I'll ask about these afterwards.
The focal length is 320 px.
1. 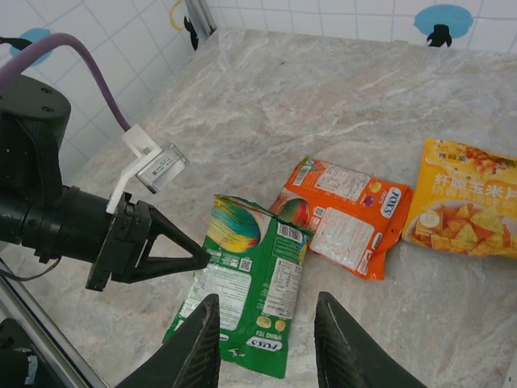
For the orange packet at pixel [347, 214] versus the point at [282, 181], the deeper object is the point at [282, 181].
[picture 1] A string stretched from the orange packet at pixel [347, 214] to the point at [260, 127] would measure 0.248 m.
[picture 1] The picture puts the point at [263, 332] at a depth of 0.334 m.
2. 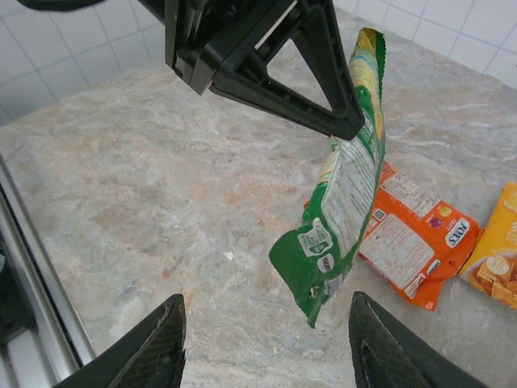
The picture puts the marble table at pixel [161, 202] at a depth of 0.410 m.
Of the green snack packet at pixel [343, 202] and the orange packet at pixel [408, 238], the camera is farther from the orange packet.
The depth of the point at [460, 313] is 0.318 m.
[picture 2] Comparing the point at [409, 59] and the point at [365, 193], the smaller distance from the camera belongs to the point at [365, 193].
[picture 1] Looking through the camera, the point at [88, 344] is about 0.427 m away.
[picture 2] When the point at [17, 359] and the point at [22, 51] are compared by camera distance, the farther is the point at [22, 51].
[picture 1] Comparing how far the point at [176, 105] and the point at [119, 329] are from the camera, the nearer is the point at [119, 329].
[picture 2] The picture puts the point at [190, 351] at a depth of 0.307 m.
